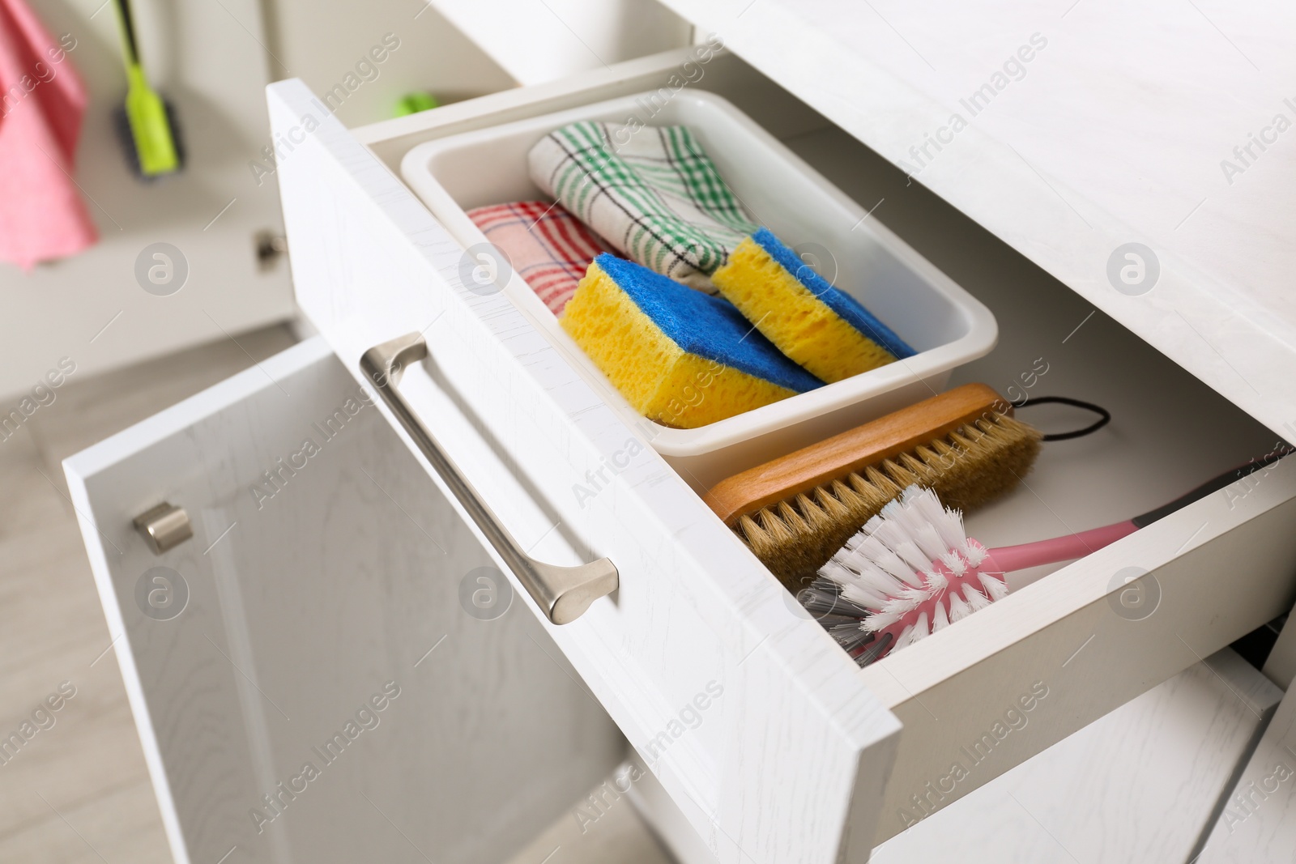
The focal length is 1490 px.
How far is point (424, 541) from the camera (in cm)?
97.5
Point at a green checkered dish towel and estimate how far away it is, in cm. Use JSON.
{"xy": [645, 196], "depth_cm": 81.1}
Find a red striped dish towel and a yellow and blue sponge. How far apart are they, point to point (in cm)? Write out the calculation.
Red striped dish towel: pixel (542, 245), depth ~ 81.6 cm
Yellow and blue sponge: pixel (675, 346), depth ~ 66.6 cm
Offset in the image plane ~ 9.5 cm
Depth offset = 81.6 - 66.6 = 15.0 cm
Total distance = sqrt(offset in the image plane**2 + depth offset**2) = sqrt(9.5**2 + 15.0**2) = 17.8 cm
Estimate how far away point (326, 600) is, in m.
0.925
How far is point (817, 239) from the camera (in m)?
0.814
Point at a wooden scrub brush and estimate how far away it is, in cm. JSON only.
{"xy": [876, 473], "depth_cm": 68.2}
